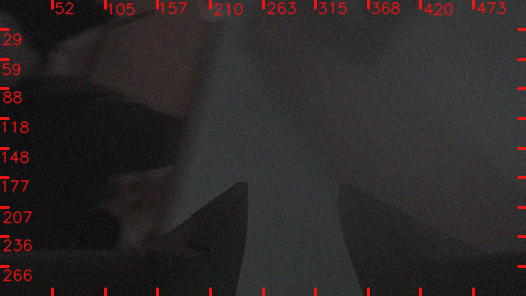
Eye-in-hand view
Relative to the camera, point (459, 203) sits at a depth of 186 millimetres.
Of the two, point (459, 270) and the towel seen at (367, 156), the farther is the towel seen at (367, 156).
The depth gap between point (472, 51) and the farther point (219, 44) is 94 millimetres.
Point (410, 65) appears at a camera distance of 229 millimetres.
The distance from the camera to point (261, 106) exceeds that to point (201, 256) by 207 millimetres.
